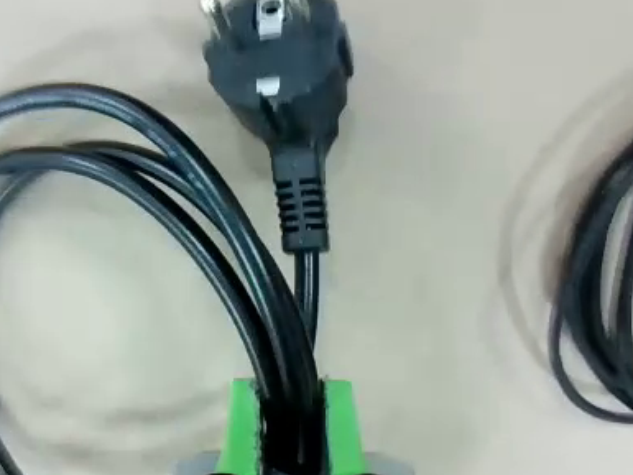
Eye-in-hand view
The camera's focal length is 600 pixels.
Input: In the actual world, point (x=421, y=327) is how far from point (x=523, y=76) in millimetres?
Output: 90 millimetres
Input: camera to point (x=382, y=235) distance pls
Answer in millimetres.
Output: 190 millimetres
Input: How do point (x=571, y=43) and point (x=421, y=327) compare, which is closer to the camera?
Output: point (x=571, y=43)
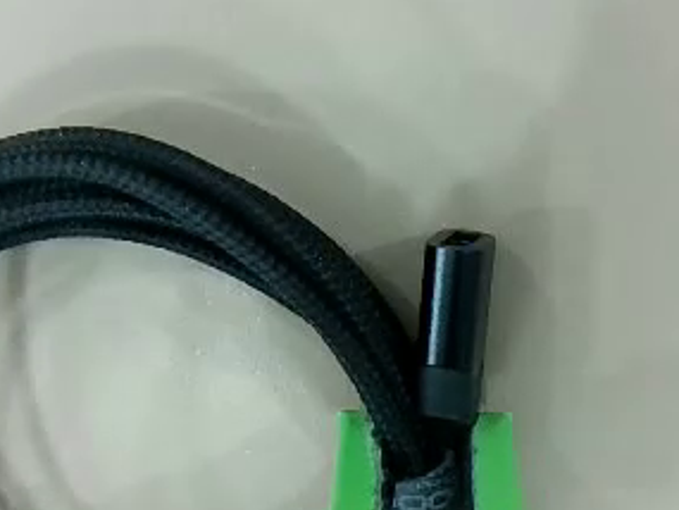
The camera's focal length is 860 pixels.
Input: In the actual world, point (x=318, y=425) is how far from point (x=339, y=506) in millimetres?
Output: 52 millimetres
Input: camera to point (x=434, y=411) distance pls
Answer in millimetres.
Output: 141 millimetres
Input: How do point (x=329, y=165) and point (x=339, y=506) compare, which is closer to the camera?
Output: point (x=339, y=506)
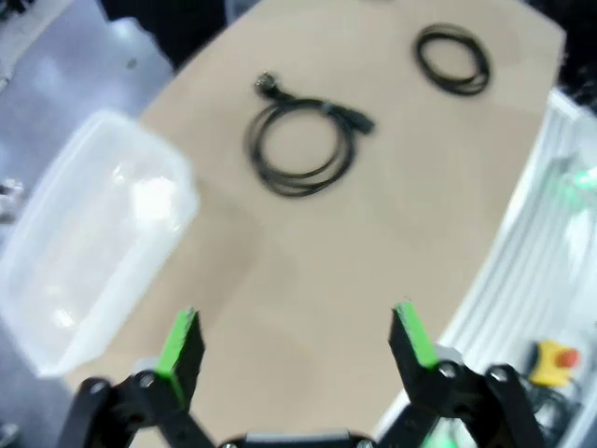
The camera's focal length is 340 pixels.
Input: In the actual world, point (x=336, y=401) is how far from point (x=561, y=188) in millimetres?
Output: 652 millimetres
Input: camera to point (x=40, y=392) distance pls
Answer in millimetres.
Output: 1280 millimetres
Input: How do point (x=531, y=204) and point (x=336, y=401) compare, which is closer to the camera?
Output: point (x=336, y=401)
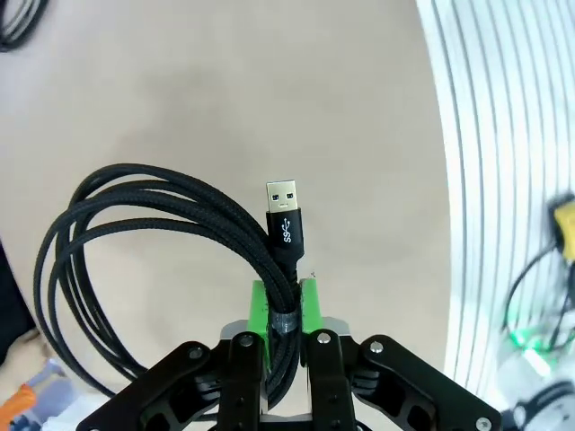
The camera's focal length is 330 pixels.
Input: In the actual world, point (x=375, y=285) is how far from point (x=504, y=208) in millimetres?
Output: 269 millimetres
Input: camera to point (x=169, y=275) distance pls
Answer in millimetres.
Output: 334 millimetres
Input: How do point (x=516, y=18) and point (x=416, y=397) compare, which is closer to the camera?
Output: point (x=416, y=397)
